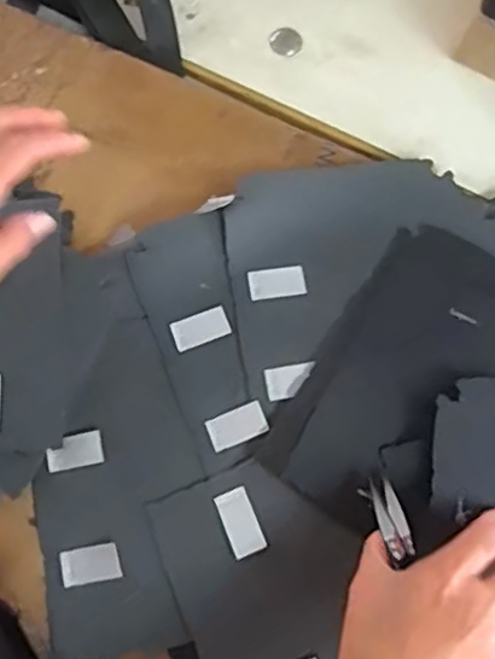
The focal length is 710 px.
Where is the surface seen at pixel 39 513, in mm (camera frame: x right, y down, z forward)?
(-133, 115, 473)

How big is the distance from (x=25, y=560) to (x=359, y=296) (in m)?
0.27

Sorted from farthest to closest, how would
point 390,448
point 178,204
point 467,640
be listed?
point 178,204 → point 390,448 → point 467,640

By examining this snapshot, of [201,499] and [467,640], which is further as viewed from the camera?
[201,499]

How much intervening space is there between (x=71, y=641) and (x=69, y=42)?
0.42 metres

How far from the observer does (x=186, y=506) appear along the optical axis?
464 millimetres

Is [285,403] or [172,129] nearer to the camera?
[285,403]

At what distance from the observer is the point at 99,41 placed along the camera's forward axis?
53.1 centimetres

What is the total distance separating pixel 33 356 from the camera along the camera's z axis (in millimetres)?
478

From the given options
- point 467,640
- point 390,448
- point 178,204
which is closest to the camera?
point 467,640

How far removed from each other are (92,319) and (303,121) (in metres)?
0.22

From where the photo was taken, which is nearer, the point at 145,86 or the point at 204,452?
the point at 204,452

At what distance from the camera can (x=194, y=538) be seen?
1.513ft

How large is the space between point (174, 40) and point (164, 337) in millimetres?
237

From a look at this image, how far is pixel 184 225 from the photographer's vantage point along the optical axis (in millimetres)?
478

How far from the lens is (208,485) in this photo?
1.524 feet

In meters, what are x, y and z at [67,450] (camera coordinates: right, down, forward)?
(-0.117, 0.076, 0.475)

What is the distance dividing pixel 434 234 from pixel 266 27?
8.38 inches

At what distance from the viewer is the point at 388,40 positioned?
1.760 feet

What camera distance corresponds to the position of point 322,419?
0.46 metres

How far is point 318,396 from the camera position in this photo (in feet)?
1.51

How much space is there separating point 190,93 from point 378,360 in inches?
9.64

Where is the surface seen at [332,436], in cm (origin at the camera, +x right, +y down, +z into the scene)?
(5.2, 6.4, 45.6)
